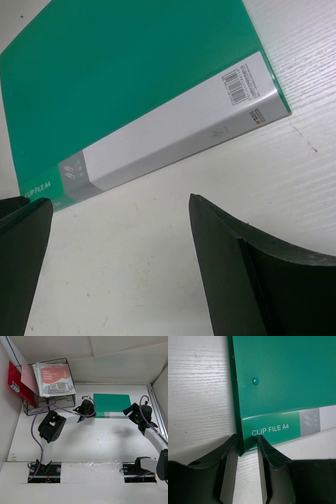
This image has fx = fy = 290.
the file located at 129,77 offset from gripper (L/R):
5mm right
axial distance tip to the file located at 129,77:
152mm
